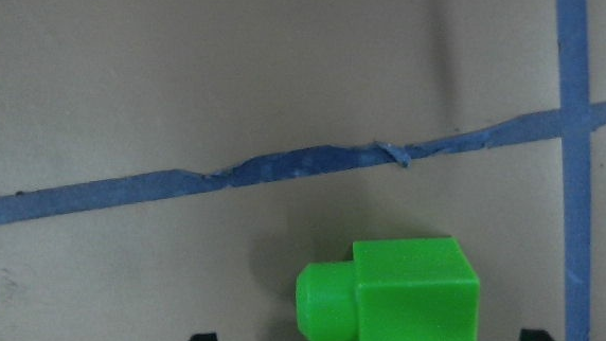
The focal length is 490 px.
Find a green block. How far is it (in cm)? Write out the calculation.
Pixel: (387, 319)
Endpoints: (300, 329), (476, 329)
Apparent size = 476 - 300 = 176 px
True size ≈ 5.6 cm
Depth = focal length × true size / apparent size = 490 × 5.6 / 176 = 15.6 cm
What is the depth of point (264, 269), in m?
0.18
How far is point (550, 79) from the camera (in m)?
0.17
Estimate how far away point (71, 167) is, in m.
0.17
